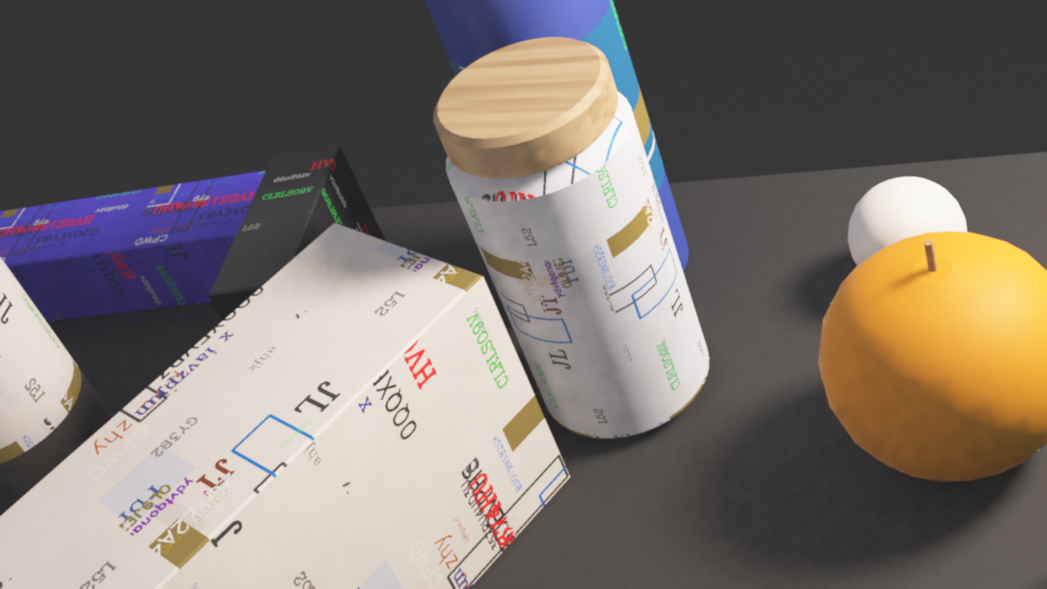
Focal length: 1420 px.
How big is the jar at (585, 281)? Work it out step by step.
Physical size ≈ 13.6 cm
Edges: (507, 46), (636, 433)
Apparent size = √((636 − 507)² + (433 − 46)²) = 408 px
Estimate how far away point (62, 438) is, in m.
0.529
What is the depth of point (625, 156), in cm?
42.4
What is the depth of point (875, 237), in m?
0.477
